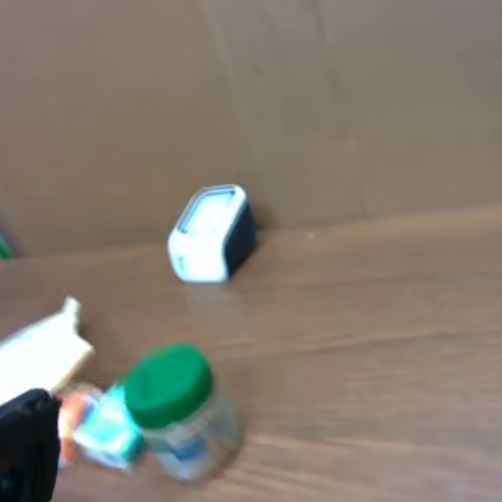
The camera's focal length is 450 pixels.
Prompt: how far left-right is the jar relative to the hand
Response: Measured sideways from the fingers, the position of the jar is 0.080 meters left.

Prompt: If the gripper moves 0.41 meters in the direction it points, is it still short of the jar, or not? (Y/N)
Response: N

